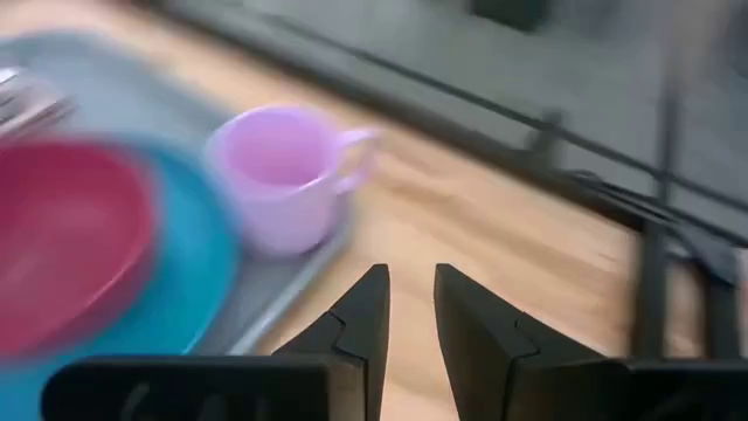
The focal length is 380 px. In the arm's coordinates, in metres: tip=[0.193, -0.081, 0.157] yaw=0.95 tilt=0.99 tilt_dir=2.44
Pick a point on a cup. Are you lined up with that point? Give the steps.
Cup: pixel (286, 176)
Going straight down, the gripper lands at: (359, 395)
Gap right in the picture ≈ -0.067 m
Gap up in the picture ≈ 0.161 m
Picture right, in the arm's axes = (cos(yaw), sin(yaw)) = (cos(0.95), sin(0.95)) = (0.582, 0.813)
Picture up, in the arm's axes = (-sin(yaw), cos(yaw)) = (-0.813, 0.582)
Move = gap right · picture right + gap up · picture up = -0.067 · (0.582, 0.813) + 0.161 · (-0.813, 0.582) = (-0.170, 0.039) m
New position = tip + move = (0.193, -0.081) + (-0.170, 0.039) = (0.023, -0.042) m
Distance to move = √((-0.170)² + 0.039²) = 0.174 m
Lined up (within 0.02 m)? 0.174 ≥ 0.02, so no
